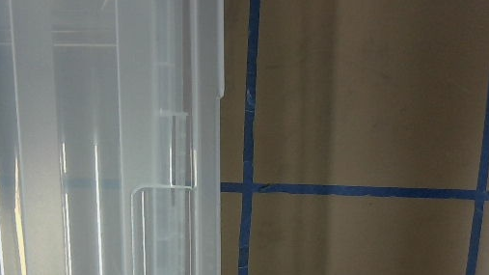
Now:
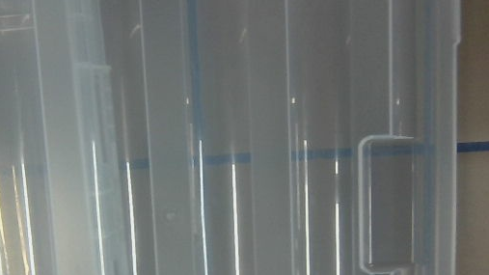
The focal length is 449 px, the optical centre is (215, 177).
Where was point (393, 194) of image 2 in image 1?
[438, 237]
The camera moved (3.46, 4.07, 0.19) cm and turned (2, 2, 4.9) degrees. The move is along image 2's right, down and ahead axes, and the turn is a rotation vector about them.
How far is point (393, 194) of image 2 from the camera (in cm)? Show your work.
Same point in image 1: (438, 237)
Lens distortion: small
Corrected for the turn = (438, 237) rotated by (-2, -2, -4.9) degrees = (425, 233)
Shift in y = 233 − 194 = 39 px
Pixels from centre = 233 − 177 = 56 px
Depth = (focal length × move down − pixels from centre × move ahead) ÷ shift = (449 × 4.07 − 56 × 0.19) ÷ 39 = (1827.43 − 10.64) ÷ 39 = 1816.79 ÷ 39 = 46.6 cm
